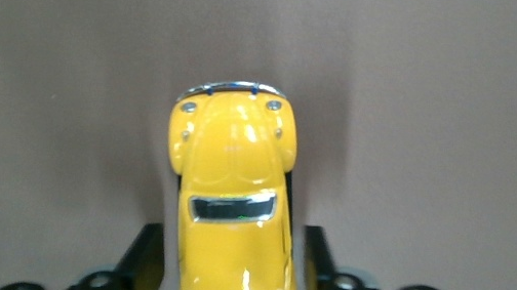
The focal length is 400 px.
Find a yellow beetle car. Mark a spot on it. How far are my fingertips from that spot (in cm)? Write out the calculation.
Where the fingertips would meet: at (237, 245), depth ≈ 16.4 cm
Yellow beetle car: at (232, 129), depth ≈ 12.7 cm
Ahead = object depth − fingertip depth = 12.7 − 16.4 = -3.7 cm
Right of the fingertips ≈ 0.1 cm
Down from the fingertips ≈ -5.1 cm
Distance = √(ahead² + right² + down²) = √((-3.7)² + 0.1² + (-5.1)²) = 6.3 cm
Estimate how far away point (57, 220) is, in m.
0.156
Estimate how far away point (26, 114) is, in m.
0.151
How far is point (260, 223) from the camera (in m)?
0.126
